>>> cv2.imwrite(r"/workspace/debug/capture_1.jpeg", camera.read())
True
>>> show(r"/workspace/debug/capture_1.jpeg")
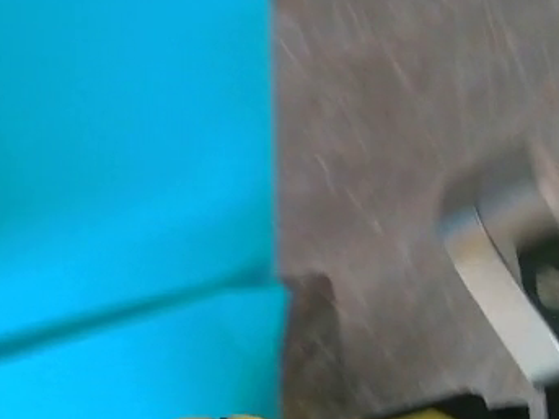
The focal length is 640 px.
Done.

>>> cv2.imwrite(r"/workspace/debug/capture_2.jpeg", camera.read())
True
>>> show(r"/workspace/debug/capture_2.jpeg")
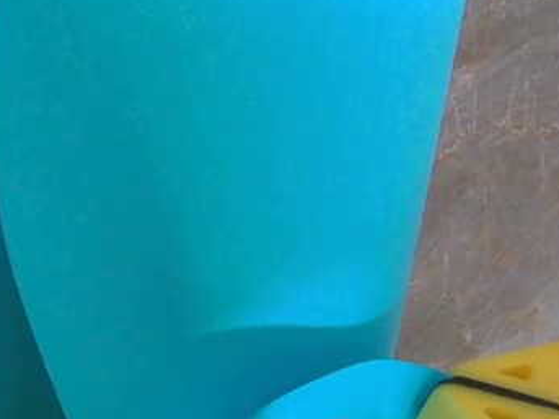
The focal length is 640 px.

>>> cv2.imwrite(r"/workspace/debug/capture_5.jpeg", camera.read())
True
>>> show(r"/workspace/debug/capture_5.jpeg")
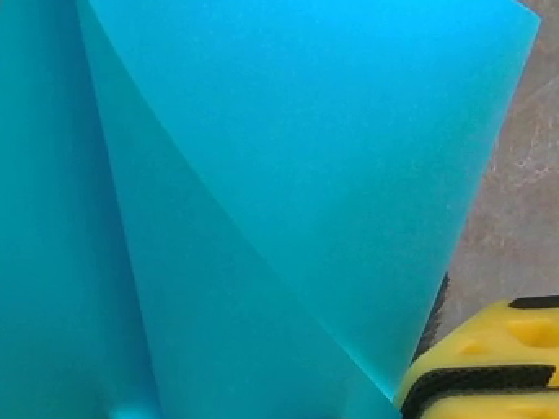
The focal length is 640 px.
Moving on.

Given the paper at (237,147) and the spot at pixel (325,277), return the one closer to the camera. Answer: The paper at (237,147).
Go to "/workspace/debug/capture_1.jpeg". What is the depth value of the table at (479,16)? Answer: ~23.4 cm.
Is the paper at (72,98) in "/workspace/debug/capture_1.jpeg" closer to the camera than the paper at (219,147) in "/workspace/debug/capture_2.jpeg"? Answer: No.
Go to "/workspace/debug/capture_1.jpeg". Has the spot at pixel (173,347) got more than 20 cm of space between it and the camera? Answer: No.
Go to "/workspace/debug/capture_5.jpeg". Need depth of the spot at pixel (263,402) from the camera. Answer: ~9.7 cm.
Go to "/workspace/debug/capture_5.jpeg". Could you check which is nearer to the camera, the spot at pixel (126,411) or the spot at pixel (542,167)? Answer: The spot at pixel (126,411).
